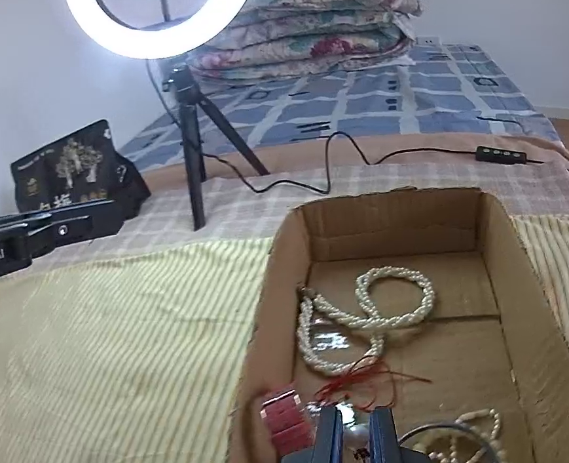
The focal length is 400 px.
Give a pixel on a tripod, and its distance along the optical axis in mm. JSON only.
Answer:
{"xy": [193, 166], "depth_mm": 495}

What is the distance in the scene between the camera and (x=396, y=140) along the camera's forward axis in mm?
572

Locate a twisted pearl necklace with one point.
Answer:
[363, 315]

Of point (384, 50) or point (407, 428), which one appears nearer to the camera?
point (407, 428)

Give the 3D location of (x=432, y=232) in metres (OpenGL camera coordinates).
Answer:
(0.125, 0.002, -0.329)

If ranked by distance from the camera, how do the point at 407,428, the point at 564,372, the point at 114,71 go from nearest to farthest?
the point at 564,372 → the point at 407,428 → the point at 114,71

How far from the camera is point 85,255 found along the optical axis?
0.521m

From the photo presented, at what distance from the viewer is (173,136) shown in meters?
0.934

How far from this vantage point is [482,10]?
127.7cm

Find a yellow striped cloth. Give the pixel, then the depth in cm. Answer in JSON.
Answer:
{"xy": [101, 351], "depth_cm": 34.8}

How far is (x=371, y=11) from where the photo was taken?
99.1 cm

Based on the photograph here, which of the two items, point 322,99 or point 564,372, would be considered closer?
point 564,372

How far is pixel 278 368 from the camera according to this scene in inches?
9.95

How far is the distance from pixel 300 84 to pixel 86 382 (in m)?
0.925

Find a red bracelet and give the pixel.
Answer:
(285, 419)

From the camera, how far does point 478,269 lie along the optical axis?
303 millimetres

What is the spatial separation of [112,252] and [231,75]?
0.858 m

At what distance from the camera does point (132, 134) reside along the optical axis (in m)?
1.101

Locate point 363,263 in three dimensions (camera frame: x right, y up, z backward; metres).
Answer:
(0.068, -0.027, -0.347)

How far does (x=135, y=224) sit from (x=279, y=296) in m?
0.346

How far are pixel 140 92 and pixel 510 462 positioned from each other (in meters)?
1.237
